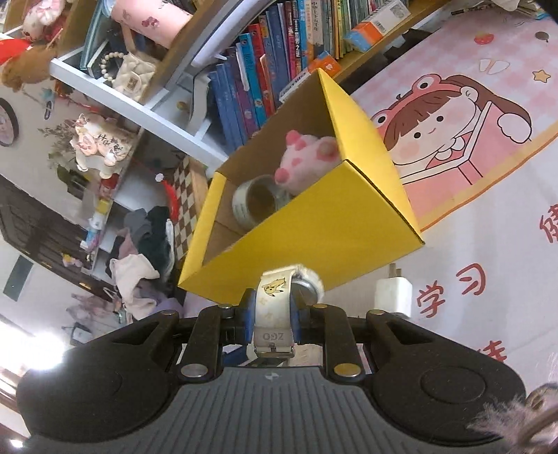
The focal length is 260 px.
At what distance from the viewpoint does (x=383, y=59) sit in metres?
0.402

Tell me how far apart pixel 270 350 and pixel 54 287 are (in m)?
2.795

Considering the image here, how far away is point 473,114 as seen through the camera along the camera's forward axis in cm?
19.5

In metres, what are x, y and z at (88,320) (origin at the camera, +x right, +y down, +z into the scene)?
(-1.776, 0.849, 1.982)

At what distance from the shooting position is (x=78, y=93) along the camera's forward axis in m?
0.591

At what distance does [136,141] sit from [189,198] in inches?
9.18

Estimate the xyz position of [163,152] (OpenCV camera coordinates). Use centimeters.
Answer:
(-41.6, -31.1, 91.6)

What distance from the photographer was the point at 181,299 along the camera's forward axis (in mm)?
605

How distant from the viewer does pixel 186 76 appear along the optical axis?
26.24 inches

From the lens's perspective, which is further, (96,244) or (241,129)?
(96,244)

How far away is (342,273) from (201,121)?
0.486 metres

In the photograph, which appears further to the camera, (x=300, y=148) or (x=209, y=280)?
(x=300, y=148)

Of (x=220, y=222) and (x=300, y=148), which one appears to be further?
(x=220, y=222)

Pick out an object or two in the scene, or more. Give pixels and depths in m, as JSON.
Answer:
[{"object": "watch", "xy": [274, 300], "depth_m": 0.120}]

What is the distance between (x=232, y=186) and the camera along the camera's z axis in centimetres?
42.7

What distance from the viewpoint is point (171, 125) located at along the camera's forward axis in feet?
1.711

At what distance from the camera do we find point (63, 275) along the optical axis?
6.365ft

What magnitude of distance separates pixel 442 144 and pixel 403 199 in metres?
0.090
